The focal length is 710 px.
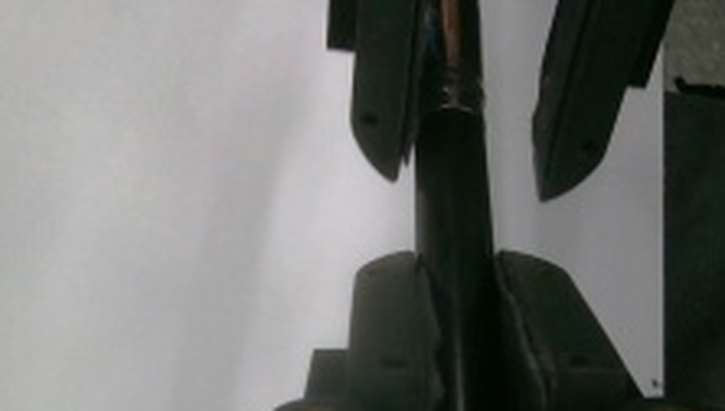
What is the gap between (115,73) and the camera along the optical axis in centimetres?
20.8

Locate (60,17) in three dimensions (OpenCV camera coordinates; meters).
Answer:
(-0.088, -0.054, 0.215)

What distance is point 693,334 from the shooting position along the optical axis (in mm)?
270

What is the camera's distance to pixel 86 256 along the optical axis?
18.0cm

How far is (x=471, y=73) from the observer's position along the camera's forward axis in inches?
4.51

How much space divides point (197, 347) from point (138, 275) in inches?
0.96

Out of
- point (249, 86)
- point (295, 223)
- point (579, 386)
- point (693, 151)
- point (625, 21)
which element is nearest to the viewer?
point (579, 386)

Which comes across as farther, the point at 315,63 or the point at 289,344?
the point at 315,63

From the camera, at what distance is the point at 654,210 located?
0.20m

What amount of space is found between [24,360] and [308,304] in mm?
68

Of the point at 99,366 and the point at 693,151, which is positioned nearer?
the point at 99,366

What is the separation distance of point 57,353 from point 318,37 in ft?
0.38

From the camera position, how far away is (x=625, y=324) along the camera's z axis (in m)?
0.18

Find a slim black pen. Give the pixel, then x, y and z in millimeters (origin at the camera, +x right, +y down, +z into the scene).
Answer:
(449, 184), at (12, -3, 99)

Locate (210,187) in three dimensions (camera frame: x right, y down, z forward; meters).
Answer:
(-0.041, -0.004, 0.193)

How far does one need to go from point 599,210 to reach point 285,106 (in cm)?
9.5

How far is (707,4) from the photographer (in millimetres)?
1110

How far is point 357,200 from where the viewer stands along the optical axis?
0.639 feet
